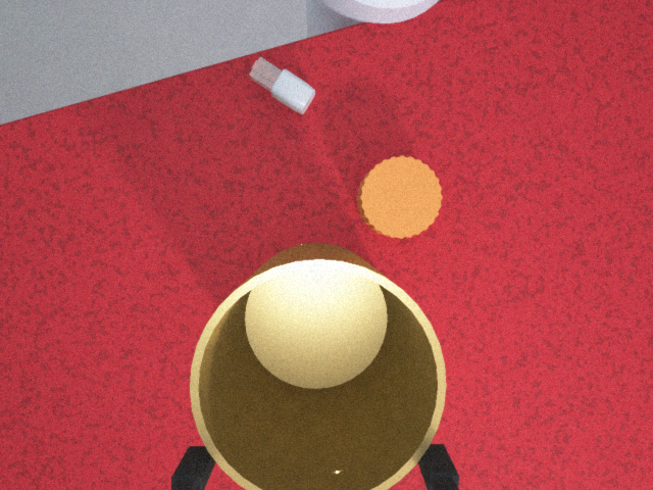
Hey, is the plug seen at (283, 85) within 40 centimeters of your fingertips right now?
Yep.
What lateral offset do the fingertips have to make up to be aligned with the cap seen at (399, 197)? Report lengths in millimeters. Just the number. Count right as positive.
43
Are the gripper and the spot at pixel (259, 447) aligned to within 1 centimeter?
Nope.
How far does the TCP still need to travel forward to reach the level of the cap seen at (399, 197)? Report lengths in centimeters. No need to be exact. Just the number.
8
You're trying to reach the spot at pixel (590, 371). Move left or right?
right
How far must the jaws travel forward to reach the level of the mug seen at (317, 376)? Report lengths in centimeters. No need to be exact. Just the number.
9
